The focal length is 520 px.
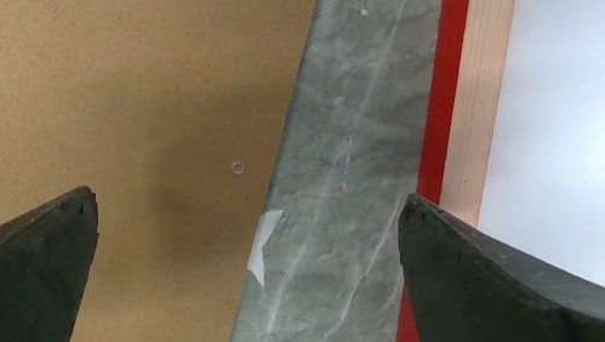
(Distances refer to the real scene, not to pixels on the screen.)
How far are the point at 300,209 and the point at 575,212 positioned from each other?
0.383 feet

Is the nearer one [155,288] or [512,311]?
[512,311]

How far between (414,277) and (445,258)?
2.5cm

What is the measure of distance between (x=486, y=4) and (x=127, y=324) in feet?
0.568

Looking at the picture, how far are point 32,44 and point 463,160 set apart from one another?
151mm

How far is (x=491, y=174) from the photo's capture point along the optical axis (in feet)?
0.695

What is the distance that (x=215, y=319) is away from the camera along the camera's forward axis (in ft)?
0.671

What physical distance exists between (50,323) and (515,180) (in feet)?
0.577

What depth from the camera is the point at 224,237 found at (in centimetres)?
19.4

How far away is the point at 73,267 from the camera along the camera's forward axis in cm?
12.8

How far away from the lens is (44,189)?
0.579ft

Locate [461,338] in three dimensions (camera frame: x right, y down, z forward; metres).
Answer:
(0.030, 0.032, 0.105)

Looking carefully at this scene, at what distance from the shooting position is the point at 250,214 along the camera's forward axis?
193 mm

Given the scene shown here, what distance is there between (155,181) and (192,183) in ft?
0.042

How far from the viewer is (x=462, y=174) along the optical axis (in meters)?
0.189

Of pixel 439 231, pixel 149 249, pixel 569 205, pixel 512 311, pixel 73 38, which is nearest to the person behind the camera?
pixel 512 311

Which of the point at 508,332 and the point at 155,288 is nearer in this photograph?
the point at 508,332

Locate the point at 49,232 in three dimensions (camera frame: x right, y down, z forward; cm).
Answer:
(-5.6, 1.3, 11.3)

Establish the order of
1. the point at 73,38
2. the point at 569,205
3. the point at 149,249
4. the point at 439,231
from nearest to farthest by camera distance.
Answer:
the point at 439,231 → the point at 73,38 → the point at 149,249 → the point at 569,205

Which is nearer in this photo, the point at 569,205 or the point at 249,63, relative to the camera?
the point at 249,63

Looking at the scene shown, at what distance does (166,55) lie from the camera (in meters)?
0.170

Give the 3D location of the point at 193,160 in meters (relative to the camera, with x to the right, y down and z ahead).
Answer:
(-0.039, -0.004, 0.183)

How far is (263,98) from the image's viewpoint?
181 mm
